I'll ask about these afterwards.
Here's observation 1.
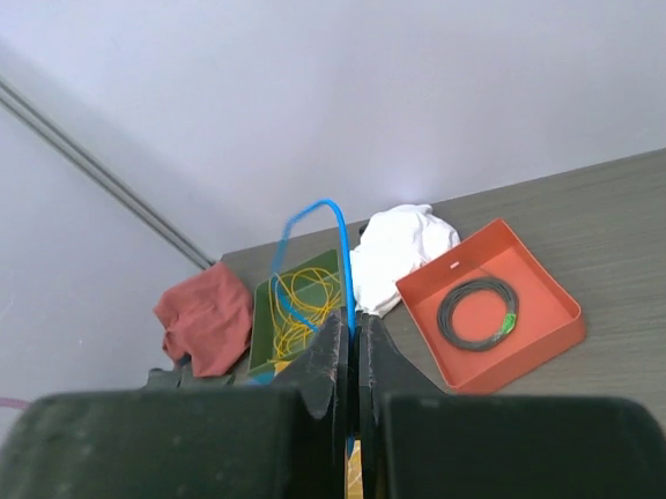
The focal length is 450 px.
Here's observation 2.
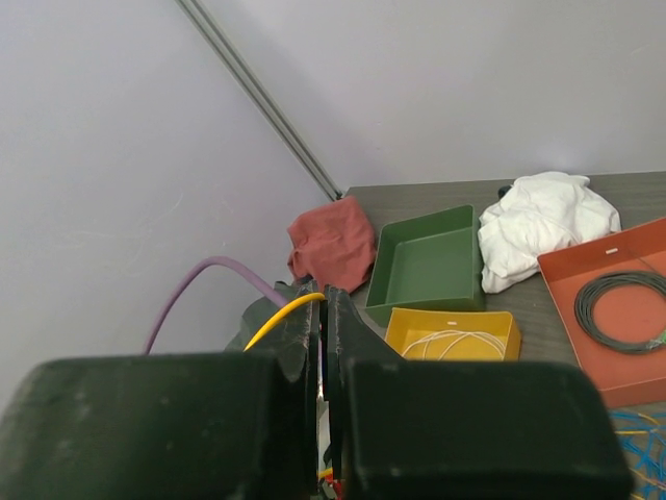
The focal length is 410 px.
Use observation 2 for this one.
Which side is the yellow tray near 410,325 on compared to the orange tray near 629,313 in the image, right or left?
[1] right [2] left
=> [2]
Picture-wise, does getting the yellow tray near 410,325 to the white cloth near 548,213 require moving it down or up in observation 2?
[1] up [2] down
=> [1]
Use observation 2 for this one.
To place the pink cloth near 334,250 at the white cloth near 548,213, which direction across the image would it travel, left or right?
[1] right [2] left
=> [1]
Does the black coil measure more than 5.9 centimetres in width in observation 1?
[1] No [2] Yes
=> [2]
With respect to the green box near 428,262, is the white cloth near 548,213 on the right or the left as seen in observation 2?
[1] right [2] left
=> [1]
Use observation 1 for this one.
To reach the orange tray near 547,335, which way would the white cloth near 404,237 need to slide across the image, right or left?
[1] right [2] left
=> [1]
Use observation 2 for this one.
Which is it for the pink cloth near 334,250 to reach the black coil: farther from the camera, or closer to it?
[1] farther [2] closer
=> [2]
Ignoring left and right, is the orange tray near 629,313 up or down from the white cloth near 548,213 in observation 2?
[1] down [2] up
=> [1]
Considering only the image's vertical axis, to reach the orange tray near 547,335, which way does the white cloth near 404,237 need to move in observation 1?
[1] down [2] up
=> [1]
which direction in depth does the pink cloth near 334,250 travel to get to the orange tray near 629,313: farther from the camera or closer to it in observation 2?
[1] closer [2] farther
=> [1]
